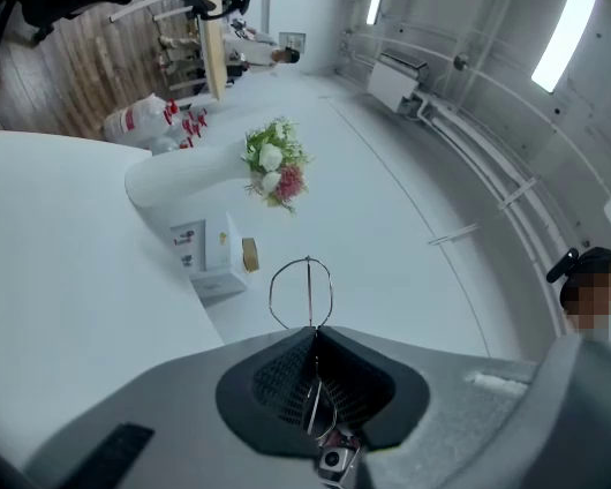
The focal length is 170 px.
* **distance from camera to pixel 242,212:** 1.152 metres
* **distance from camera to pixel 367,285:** 0.977 metres
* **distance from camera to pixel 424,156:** 1.741 metres
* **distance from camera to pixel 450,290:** 0.978 metres
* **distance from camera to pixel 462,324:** 0.868 metres
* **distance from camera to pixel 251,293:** 0.918 metres
